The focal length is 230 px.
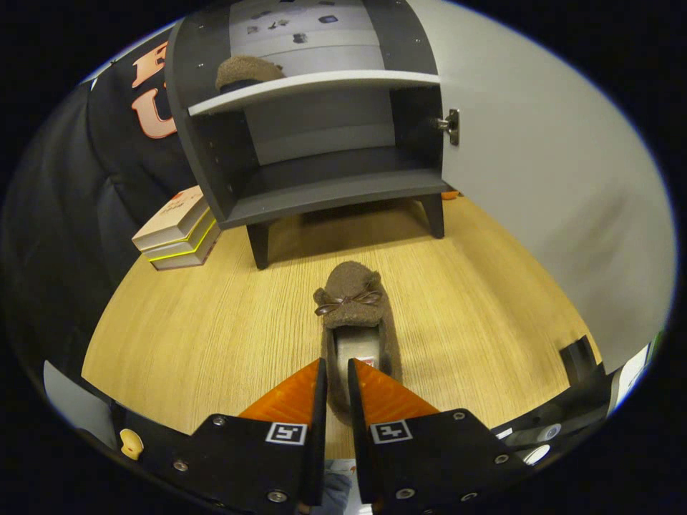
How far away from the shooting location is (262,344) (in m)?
0.280

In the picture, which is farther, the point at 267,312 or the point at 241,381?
the point at 267,312

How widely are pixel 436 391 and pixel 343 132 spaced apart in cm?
55.8

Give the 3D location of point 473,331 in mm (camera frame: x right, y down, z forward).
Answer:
(164, 104, 248)

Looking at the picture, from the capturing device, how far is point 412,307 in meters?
0.300

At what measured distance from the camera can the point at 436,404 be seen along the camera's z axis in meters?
0.184

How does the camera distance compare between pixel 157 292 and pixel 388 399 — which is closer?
pixel 388 399

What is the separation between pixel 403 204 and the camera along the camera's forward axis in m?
0.535

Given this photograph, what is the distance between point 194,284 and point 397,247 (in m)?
0.391

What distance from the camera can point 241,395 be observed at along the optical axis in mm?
216

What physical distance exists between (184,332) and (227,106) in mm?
398

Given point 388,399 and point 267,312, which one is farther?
point 267,312

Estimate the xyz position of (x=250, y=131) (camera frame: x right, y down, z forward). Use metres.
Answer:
(-0.198, -0.319, 0.416)

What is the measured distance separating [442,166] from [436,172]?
3.9cm

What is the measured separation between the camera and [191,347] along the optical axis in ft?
0.899

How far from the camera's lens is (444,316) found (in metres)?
0.277

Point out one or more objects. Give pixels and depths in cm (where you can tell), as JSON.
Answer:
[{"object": "metal hinge", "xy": [449, 126], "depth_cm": 24.0}, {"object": "brown fuzzy shoe", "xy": [247, 71]}, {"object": "pale wood-grain counter", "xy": [212, 344], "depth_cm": 28.2}, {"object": "dark grey shoe cabinet", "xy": [313, 114], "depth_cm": 41.6}]

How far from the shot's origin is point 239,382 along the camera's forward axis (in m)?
0.233
